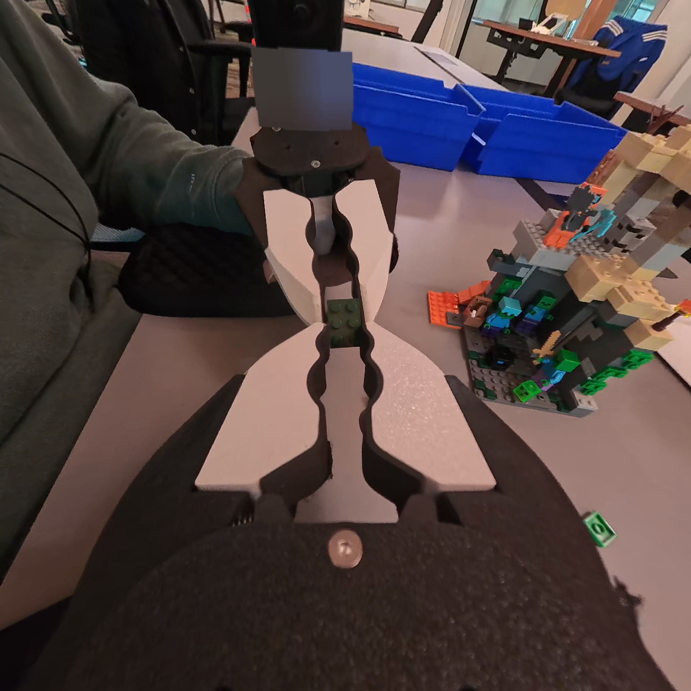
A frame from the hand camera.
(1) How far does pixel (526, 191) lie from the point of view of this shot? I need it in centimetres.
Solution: 56.7cm
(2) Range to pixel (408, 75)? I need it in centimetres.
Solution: 60.7cm
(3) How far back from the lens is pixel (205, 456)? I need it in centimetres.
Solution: 6.9cm
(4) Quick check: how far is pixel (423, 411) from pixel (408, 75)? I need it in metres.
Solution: 0.793m
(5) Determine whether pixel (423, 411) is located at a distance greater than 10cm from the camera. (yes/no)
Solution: no
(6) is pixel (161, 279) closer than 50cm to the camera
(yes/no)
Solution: yes
